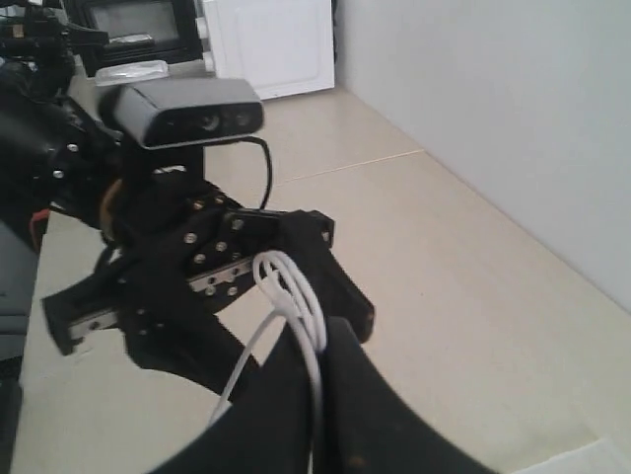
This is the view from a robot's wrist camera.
Is the spot at (89,24) nearer to the camera than the spot at (179,331), or the other way round? Return JSON.
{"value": "spot at (179,331)"}
Compute the depth of the spot at (405,362) in camera coordinates. (Unit: m) Roughly is fine. Return JSON.
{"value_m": 0.55}
Give me the range from the camera to the spot at (184,295). (Unit: m) Roughly is fine. Return JSON.
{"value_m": 0.23}
Distance between the spot at (430,19) and the spot at (184,295) please
(Unit: m) Roughly is fine. Return JSON.
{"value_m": 0.77}
How far apart, point to point, are the spot at (405,362) and the spot at (177,214)? (Unit: m) Roughly is fine. Return JSON.
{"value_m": 0.38}
